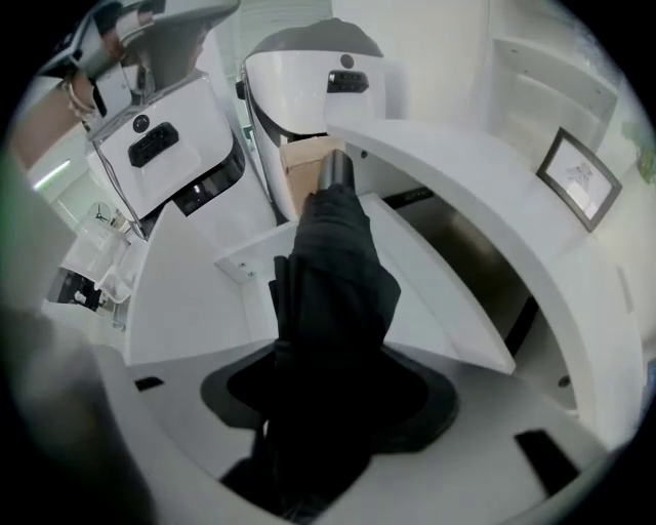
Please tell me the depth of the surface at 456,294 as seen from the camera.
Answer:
roughly 15.5 cm
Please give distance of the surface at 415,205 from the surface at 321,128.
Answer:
roughly 41.2 cm
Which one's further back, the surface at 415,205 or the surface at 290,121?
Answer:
the surface at 290,121
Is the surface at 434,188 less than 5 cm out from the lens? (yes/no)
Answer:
no
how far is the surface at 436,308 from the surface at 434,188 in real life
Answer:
roughly 18.4 cm
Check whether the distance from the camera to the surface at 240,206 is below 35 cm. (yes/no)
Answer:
no
